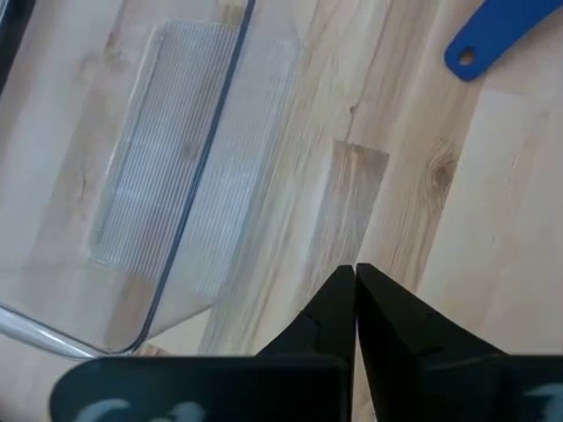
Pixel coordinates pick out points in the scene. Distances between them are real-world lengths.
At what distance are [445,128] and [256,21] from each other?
0.17 metres

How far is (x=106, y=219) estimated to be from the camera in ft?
1.04

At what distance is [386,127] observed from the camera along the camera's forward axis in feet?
0.84

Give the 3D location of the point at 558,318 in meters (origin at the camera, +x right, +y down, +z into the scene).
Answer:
(0.164, 0.063, 0.207)

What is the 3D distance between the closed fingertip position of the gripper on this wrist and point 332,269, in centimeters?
14.9

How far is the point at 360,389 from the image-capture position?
0.24m

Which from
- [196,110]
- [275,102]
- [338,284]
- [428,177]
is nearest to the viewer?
[338,284]

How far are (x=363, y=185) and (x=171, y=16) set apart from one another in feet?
0.71

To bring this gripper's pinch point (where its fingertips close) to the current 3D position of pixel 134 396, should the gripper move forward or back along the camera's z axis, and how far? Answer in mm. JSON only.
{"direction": "back", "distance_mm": 71}

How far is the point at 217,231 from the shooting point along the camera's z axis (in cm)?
28.5

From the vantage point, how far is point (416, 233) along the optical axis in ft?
0.79

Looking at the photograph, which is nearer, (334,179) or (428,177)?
(428,177)

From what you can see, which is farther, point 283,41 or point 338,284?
point 283,41

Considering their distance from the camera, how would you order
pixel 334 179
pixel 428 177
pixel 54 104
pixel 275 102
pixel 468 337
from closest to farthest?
pixel 468 337 → pixel 428 177 → pixel 334 179 → pixel 275 102 → pixel 54 104

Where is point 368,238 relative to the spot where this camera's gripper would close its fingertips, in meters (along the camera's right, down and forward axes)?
(0.038, -0.002, 0.141)

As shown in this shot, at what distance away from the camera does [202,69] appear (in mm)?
308

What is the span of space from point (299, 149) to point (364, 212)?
65 millimetres

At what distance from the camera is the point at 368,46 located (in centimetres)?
26.6

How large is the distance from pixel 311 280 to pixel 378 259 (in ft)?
0.16

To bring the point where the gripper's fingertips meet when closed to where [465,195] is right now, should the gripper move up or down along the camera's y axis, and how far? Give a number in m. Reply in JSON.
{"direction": "up", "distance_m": 0.030}

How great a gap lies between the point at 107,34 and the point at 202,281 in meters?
0.23

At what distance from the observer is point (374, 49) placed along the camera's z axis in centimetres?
26.5

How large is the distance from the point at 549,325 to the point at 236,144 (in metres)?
0.24

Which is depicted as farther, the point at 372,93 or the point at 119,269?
the point at 119,269

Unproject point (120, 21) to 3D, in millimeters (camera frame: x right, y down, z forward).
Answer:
(-138, -163, 341)

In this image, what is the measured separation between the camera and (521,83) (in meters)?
0.23

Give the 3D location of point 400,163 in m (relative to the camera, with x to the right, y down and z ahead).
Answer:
(0.080, -0.032, 0.249)
